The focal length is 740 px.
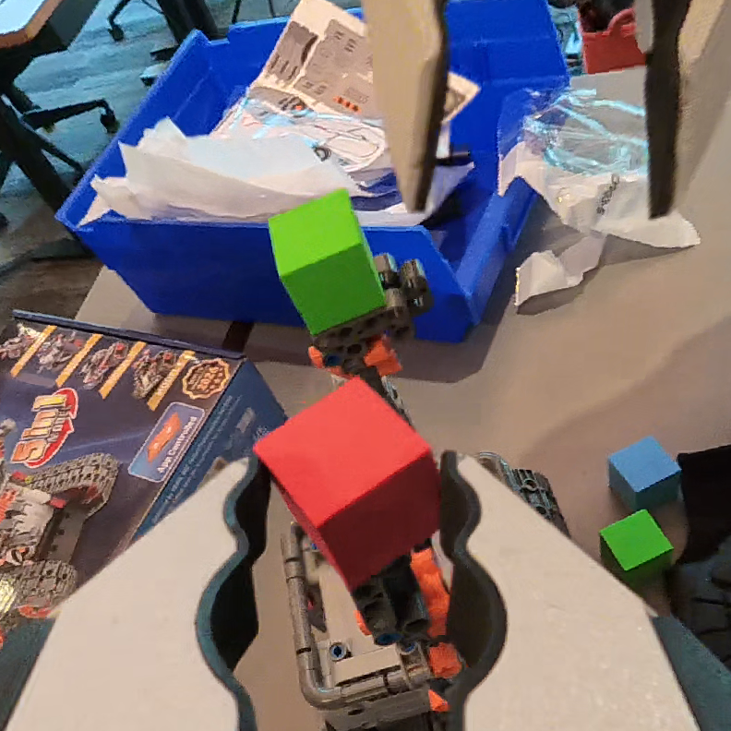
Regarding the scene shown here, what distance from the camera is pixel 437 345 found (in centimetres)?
50.3

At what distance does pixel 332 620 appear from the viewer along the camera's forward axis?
27.0 cm

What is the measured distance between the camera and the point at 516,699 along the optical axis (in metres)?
0.075

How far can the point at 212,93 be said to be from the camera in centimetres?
67.8

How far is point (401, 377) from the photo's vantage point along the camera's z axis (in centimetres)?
49.4

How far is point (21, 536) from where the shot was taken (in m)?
0.416
